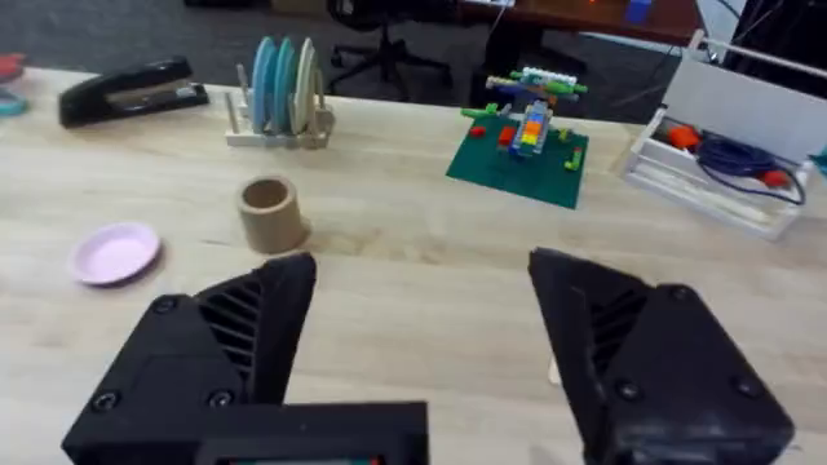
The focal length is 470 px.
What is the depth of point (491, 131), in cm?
66.2
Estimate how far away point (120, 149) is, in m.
0.593
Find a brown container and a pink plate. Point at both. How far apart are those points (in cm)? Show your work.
Brown container: at (270, 212), depth ≈ 44.7 cm
Pink plate: at (116, 252), depth ≈ 47.0 cm
Difference across the image ≈ 16.5 cm
Depth difference = 47.0 - 44.7 = 2.3 cm
Straight-line distance = sqrt(difference across the image^2 + depth difference^2) = sqrt(16.5^2 + 2.3^2) = 16.7 cm
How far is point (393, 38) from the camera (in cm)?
285.8
